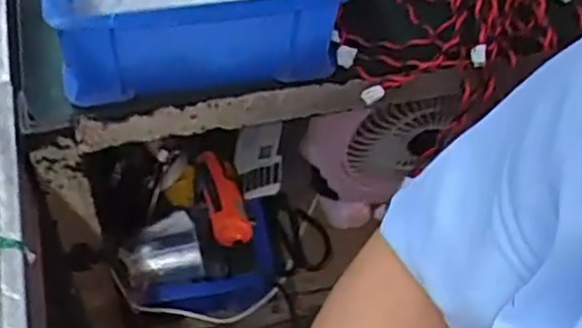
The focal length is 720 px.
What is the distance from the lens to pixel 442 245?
355 millimetres

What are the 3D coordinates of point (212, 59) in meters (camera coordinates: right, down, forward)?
(-0.056, -0.073, 0.512)

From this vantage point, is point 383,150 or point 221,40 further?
point 383,150

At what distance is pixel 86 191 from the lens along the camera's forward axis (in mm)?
574

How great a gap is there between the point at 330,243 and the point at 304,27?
1.453 ft

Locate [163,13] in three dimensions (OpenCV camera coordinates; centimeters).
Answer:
(-8.0, -9.4, 45.5)

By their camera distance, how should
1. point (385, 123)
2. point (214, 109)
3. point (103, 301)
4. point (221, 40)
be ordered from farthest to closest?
point (385, 123)
point (103, 301)
point (214, 109)
point (221, 40)

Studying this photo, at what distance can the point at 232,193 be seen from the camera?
833 mm

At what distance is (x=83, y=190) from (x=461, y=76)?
310 mm

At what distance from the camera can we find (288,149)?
2.862 feet

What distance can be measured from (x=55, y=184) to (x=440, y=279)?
12.69 inches

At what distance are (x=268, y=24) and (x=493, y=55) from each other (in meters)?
0.19

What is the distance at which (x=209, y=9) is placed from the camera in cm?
47.1

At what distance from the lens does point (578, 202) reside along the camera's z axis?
245 millimetres

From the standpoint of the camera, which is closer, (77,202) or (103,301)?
(77,202)

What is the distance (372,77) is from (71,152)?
9.15 inches

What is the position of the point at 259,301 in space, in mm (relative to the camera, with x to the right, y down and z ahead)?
(-37, 160, 834)

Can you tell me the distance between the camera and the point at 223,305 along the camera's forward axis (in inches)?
31.94

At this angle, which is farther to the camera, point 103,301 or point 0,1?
point 103,301

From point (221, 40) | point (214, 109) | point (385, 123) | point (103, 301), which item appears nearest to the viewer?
point (221, 40)

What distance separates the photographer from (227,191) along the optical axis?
32.58 inches

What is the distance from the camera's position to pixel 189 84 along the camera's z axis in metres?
0.53

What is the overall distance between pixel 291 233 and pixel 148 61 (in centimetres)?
47.5
